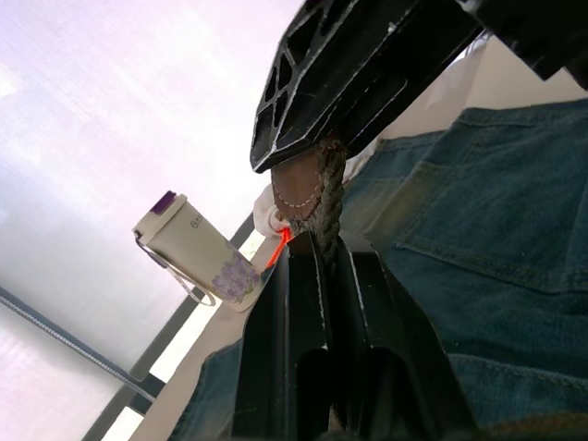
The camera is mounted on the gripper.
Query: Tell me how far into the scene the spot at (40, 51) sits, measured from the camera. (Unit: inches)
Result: Estimated at 26.8 in.
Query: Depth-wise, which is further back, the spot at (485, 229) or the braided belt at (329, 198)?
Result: The spot at (485, 229) is the farther one.
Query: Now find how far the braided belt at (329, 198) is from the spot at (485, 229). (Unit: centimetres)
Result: Approximately 21.6 cm.
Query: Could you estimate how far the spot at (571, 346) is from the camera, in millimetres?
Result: Roughly 160 mm.
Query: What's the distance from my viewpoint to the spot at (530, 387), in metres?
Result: I'd say 0.158 m.
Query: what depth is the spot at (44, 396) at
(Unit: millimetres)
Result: Depth: 598 mm.
